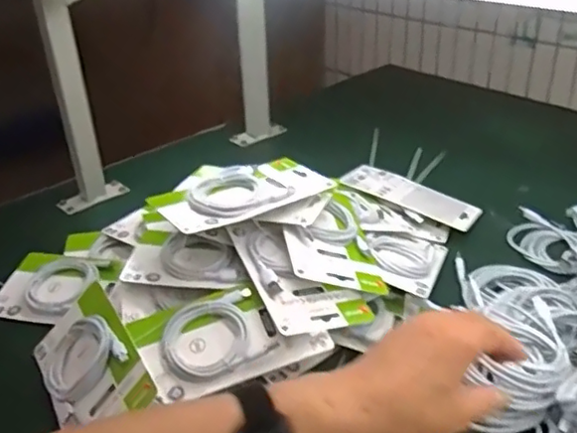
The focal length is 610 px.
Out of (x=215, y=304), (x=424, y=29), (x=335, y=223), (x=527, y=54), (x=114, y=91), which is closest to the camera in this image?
(x=215, y=304)

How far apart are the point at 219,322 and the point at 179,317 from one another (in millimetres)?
39

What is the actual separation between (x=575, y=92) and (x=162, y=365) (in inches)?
60.30

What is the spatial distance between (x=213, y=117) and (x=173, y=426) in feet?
2.689

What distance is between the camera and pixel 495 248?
750mm

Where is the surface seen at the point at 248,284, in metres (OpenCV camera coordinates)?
(-0.040, 0.068, 0.606)

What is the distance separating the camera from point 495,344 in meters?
0.428

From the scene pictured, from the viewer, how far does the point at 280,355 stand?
0.545m

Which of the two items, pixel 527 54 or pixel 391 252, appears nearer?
pixel 391 252

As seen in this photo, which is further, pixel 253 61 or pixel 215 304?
pixel 253 61

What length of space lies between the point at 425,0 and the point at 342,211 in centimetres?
152.8

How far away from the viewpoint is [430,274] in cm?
66.7

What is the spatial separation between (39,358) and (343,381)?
14.71 inches

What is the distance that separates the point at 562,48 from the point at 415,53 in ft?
1.687

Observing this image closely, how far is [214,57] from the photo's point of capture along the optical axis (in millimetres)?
1015

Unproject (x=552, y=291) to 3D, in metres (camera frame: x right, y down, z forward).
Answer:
(0.272, 0.077, 0.629)

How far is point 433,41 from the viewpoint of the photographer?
6.603 ft

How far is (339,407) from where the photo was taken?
1.196 ft

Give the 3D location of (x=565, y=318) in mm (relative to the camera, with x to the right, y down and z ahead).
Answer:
(261, 96, 575)

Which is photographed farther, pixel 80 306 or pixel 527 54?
pixel 527 54

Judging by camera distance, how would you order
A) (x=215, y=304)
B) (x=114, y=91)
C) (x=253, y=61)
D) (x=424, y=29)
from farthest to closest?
(x=424, y=29) → (x=253, y=61) → (x=114, y=91) → (x=215, y=304)

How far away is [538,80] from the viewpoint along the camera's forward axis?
69.45 inches

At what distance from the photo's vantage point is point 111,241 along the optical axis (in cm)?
76.8
